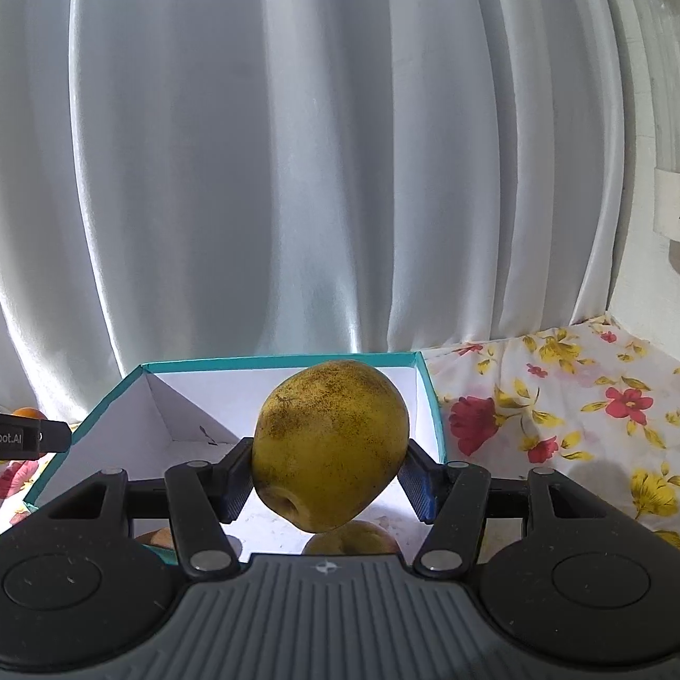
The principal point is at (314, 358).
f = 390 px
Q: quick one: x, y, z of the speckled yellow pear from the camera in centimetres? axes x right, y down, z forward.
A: (0.1, 2.5, 10.6)
